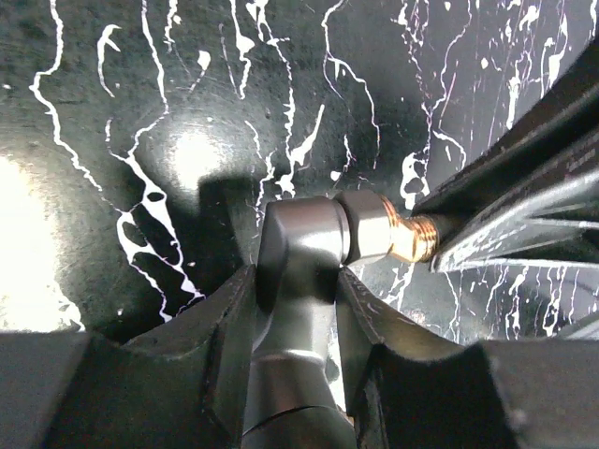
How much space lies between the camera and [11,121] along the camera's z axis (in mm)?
136

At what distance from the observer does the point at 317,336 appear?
0.494 ft

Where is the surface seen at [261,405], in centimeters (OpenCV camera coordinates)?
(-1.4, 6.6, 13.4)

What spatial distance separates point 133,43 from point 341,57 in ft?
0.335

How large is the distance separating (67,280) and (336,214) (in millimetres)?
120

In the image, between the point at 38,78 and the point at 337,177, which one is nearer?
the point at 38,78

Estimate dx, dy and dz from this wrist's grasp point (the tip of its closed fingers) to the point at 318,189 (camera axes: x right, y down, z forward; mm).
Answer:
(12, -41, 56)

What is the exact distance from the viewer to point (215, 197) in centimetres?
17.9

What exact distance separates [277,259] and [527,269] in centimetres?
28.7

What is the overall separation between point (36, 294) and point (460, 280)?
0.269m

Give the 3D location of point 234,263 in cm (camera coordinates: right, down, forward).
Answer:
(-3.5, 1.9, 19.2)

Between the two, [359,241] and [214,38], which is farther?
[214,38]

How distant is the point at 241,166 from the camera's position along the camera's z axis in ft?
0.596

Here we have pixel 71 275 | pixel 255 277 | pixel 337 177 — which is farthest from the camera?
pixel 337 177

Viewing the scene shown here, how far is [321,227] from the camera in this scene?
130 mm

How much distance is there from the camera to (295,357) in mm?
150

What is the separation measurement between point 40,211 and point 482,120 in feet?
0.872

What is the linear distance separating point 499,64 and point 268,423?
0.870ft

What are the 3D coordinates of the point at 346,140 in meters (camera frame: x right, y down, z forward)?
(0.026, -0.049, 0.207)

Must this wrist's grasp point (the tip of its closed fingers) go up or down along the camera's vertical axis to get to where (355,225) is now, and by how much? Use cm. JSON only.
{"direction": "up", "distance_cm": 2.0}

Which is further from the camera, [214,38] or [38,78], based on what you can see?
[214,38]

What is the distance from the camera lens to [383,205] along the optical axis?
0.140 metres

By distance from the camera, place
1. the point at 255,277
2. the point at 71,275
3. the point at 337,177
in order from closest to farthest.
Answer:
the point at 255,277 < the point at 71,275 < the point at 337,177

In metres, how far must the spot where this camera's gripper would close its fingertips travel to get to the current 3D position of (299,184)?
0.066

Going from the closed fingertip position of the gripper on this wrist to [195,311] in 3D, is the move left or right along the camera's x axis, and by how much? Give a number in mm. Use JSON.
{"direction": "left", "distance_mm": 26}

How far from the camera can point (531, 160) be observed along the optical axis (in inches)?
5.73

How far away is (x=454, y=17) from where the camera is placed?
0.732ft
